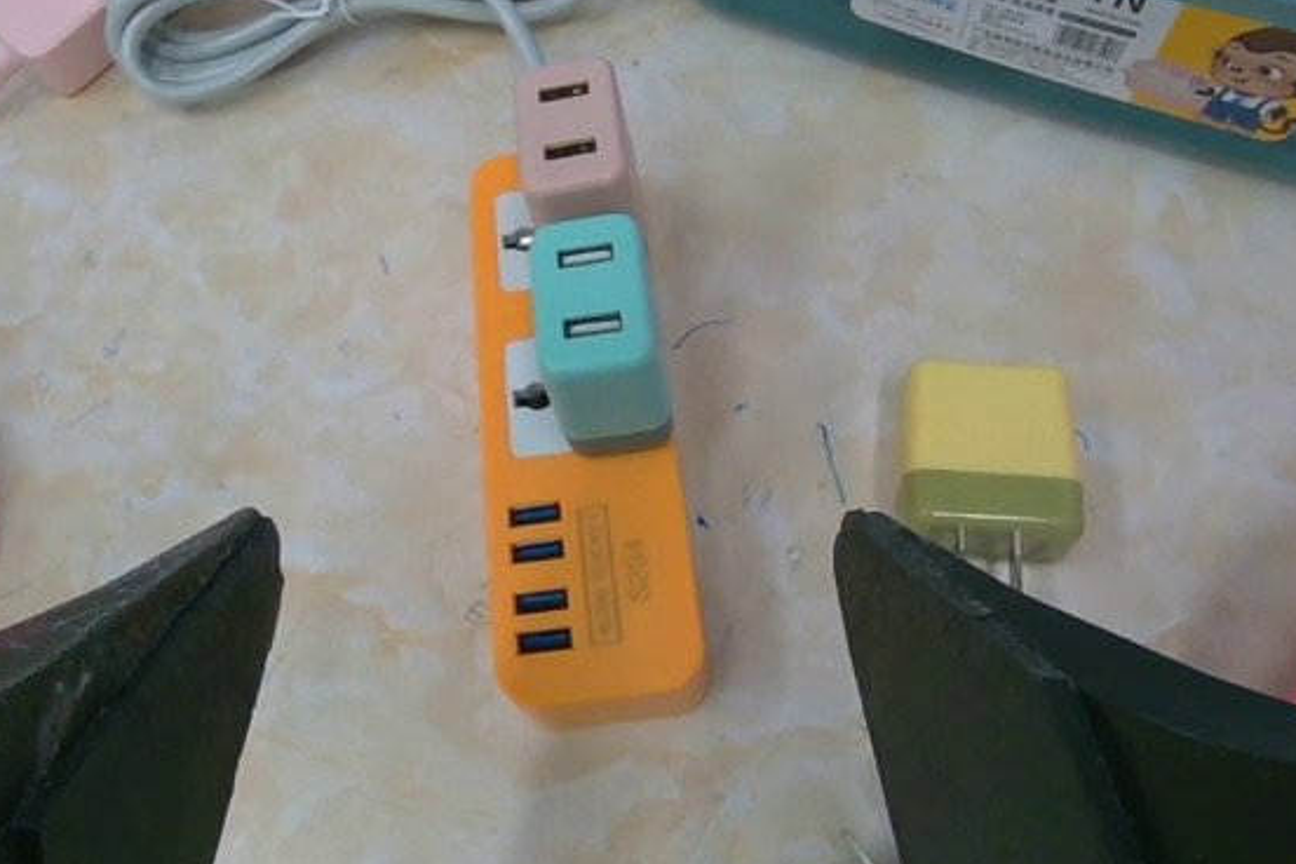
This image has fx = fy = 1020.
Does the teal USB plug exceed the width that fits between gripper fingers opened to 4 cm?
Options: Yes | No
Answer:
No
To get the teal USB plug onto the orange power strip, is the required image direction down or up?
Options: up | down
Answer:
down
